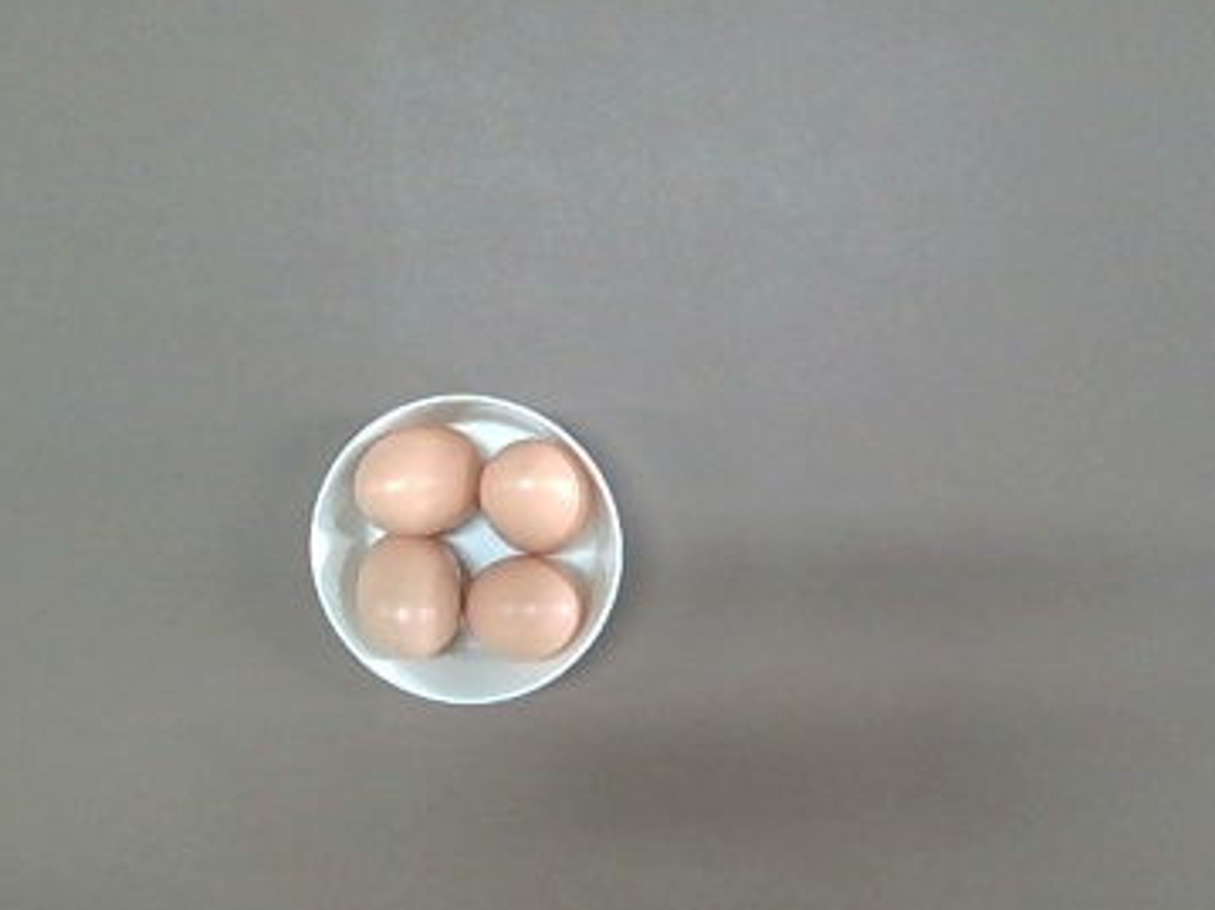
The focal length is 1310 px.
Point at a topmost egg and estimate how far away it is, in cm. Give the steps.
Location: (417, 475)
Endpoints: (357, 480), (478, 480)
Apparent size = 478 - 357 = 121 px
Physical size ≈ 4.5 cm
Distance from the camera = focal length * physical size / apparent size = 1310 * 4.5 / 121 = 48.7 cm
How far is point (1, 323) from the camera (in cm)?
53.5
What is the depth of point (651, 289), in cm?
53.0
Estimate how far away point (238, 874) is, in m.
0.568
